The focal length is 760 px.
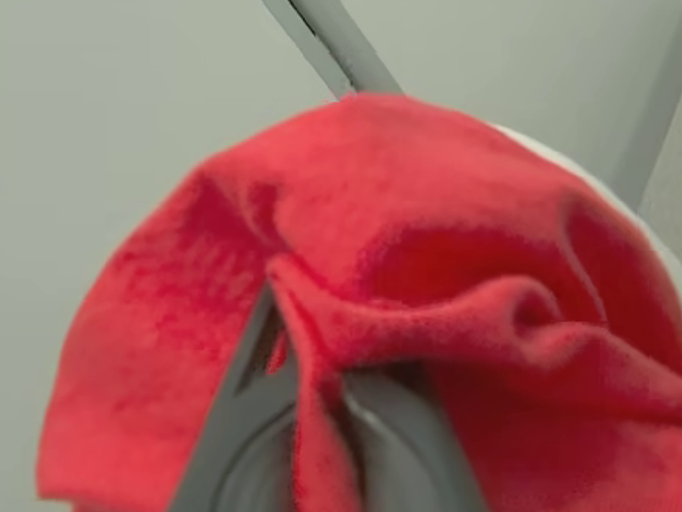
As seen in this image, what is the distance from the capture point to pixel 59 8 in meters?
0.57

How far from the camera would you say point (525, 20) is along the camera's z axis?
977 mm

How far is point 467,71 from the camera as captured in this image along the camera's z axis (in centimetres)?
89.3

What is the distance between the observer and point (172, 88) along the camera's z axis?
63.0cm

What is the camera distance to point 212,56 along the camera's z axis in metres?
0.66

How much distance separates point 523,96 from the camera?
0.96 metres

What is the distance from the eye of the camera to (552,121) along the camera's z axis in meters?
1.00

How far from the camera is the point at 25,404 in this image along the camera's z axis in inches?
20.57
